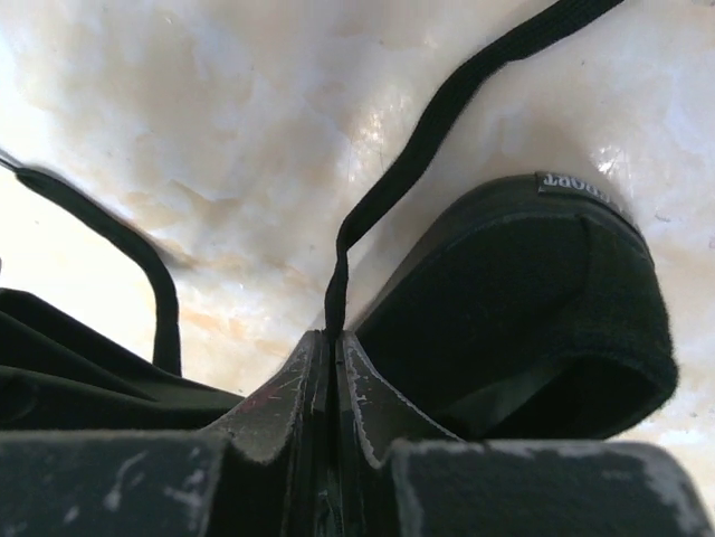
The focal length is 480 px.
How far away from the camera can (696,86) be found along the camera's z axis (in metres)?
0.125

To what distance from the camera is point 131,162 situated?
0.182m

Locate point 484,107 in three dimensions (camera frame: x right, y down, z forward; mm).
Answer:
(36, -46, 141)

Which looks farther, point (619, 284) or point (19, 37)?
point (19, 37)

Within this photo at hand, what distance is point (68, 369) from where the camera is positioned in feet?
0.384

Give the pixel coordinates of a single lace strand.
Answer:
(451, 101)

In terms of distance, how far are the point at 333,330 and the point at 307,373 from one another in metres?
0.087

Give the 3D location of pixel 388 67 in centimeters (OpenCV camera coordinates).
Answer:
(0.9, -5.9, 14.2)

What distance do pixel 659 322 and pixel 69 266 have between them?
229 millimetres

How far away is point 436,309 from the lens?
131 millimetres

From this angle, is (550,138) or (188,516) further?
(550,138)

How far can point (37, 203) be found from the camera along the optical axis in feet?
0.671

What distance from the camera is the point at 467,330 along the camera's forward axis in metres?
0.124

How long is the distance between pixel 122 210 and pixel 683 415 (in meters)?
0.225

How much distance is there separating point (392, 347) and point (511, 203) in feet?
0.170

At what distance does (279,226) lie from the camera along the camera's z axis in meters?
0.178

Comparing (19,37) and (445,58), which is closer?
(445,58)

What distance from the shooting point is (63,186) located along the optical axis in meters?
0.195
